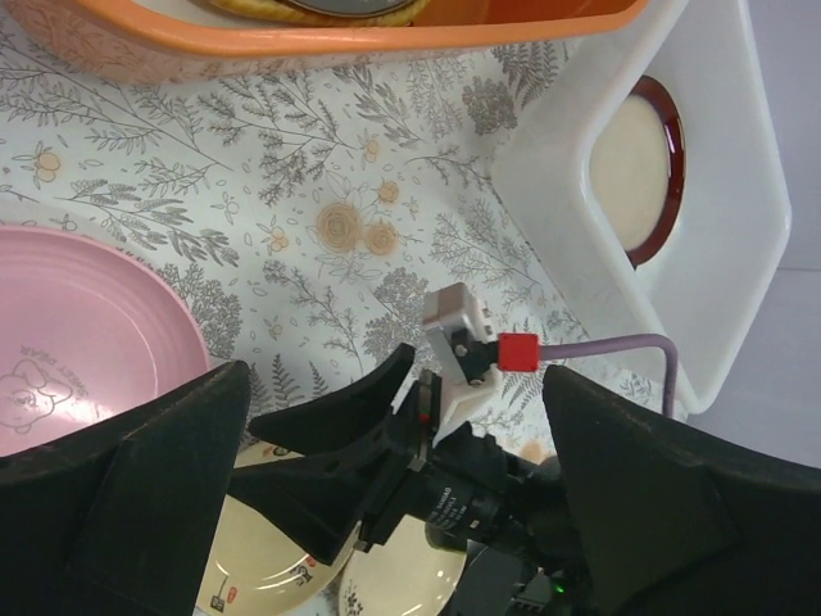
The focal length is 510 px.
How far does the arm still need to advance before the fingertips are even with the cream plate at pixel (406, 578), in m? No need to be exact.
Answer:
Roughly 0.03 meters ahead of the tips.
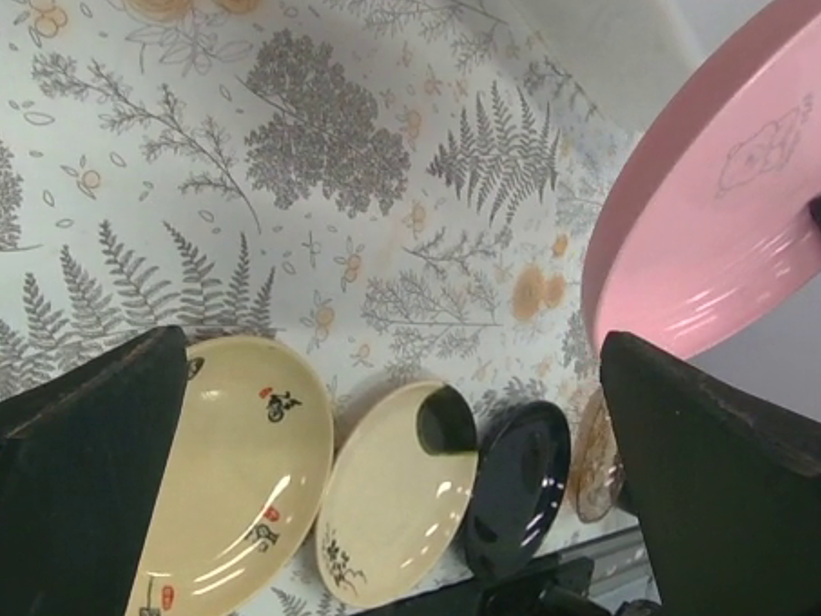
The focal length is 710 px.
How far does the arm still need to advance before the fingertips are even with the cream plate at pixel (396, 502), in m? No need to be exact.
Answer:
Roughly 0.10 meters ahead of the tips.
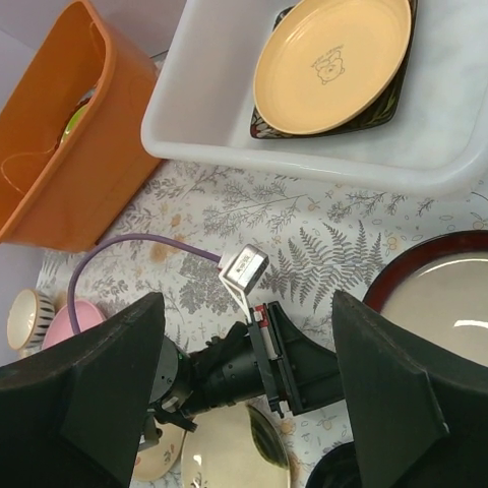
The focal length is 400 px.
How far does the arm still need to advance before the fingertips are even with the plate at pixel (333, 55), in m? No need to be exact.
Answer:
Roughly 0.40 meters ahead of the tips.
